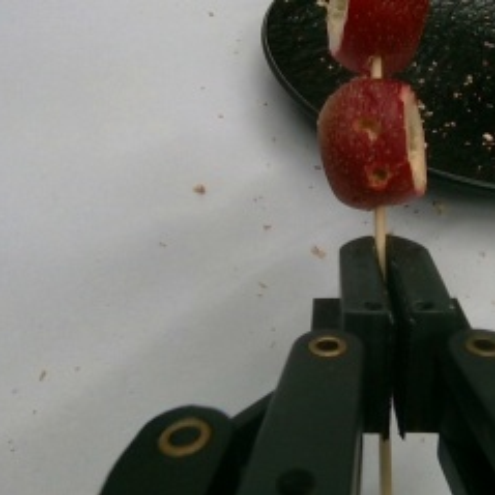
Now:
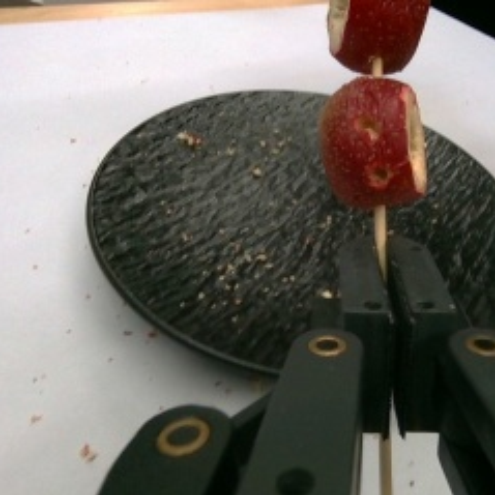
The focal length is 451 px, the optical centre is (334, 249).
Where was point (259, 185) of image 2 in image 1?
hidden
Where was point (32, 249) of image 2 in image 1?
[212, 102]
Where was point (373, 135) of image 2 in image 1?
moved
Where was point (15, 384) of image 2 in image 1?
[240, 202]
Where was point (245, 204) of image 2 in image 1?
hidden
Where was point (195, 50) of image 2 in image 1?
out of view
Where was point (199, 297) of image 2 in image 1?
hidden
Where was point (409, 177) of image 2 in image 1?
on the gripper
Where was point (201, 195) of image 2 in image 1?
hidden
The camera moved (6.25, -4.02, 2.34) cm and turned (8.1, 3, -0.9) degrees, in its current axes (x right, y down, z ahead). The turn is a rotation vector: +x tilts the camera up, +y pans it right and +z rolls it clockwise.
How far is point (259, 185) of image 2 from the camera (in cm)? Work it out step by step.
Same point in image 1: hidden, so can't triangulate
Estimated depth ≈ 23.8 cm
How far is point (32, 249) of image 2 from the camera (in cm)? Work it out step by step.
Same point in image 1: (212, 102)
Lens distortion: small
With the camera's turn undone = (212, 102) rotated by (-8.1, -3, 0.9) degrees = (193, 166)
Parallax in x = 193 - 32 = 161 px
Pixels from centre = 193 - 334 = -141 px
Depth = (focal length · move right - pixels from centre · move ahead) / parallax = (451 · 6.25 - (-141) · 2.34) / 161 = (2818.75 - (-329.94)) / 161 = 3148.69 / 161 = 19.6 cm
